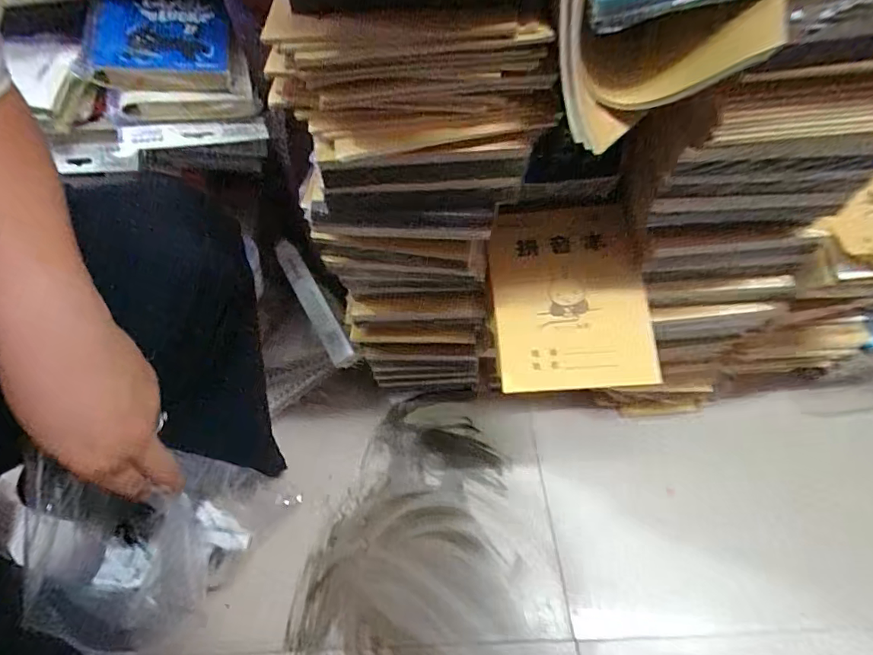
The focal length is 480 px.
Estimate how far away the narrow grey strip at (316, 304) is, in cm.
56.1
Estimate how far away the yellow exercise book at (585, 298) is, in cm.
43.2
